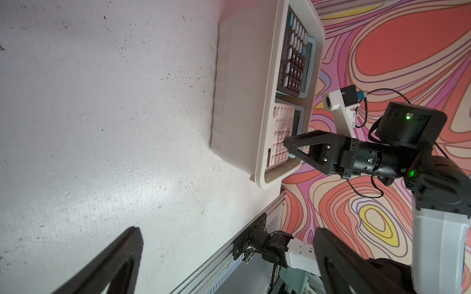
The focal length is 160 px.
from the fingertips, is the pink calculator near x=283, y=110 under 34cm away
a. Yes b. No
a. Yes
